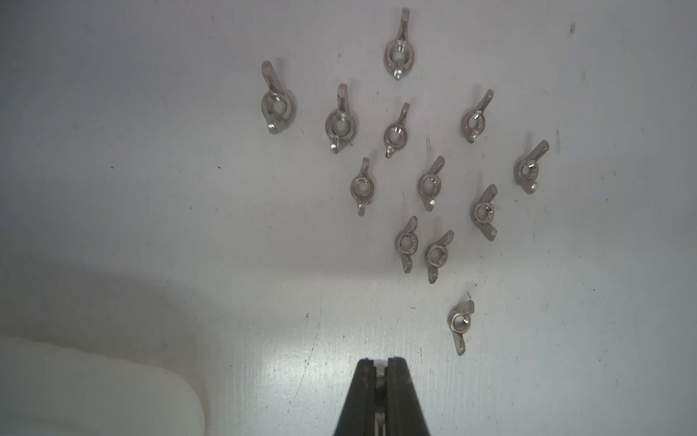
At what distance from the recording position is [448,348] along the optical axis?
166 millimetres

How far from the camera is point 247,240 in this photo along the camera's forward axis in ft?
0.514

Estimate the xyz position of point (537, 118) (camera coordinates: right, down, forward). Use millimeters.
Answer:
(123, -67, 166)

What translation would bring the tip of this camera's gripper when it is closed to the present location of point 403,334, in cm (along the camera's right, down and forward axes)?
(2.6, 1.8, 6.9)

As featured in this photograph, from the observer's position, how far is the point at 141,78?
15.1cm

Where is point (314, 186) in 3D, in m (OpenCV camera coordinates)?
(-0.027, -0.022, 0.158)

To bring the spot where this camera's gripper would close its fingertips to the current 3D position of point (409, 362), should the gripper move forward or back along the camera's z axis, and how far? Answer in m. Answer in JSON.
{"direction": "forward", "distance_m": 0.070}

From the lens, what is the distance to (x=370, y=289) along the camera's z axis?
0.162m

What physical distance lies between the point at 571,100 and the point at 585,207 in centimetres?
7.0

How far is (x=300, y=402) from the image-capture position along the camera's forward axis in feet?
0.525

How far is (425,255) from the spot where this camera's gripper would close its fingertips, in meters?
0.086

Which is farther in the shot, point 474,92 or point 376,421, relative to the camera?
point 474,92

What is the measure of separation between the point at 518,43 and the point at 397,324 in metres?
0.194

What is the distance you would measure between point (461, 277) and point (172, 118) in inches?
8.30

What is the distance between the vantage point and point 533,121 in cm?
16.6

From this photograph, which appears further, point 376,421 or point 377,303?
point 377,303

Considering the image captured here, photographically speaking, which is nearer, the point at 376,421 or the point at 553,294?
the point at 376,421

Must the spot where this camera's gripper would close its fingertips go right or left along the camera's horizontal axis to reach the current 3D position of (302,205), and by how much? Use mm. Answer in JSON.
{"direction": "left", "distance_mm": 40}

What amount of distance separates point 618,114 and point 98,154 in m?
0.343

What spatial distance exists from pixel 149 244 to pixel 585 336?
0.300m

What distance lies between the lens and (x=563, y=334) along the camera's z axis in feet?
0.565

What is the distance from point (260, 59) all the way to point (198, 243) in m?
0.116

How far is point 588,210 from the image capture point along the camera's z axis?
17.1 centimetres

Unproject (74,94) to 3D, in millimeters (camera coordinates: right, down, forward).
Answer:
(-173, -74, 149)

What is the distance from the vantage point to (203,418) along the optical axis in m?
0.155
